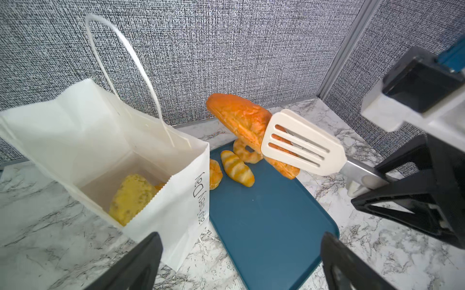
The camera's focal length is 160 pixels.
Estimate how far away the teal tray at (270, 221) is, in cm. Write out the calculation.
True size ≈ 26.7 cm
Edges: (224, 245), (299, 181)
Apparent size = √((299 - 224)² + (245 - 181)²) = 99 px
Distance from the camera = focal length × true size / apparent size = 160 × 26.7 / 99 = 43.2 cm
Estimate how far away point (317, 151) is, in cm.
17.5
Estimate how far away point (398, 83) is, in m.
0.111
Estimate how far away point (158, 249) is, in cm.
9.4
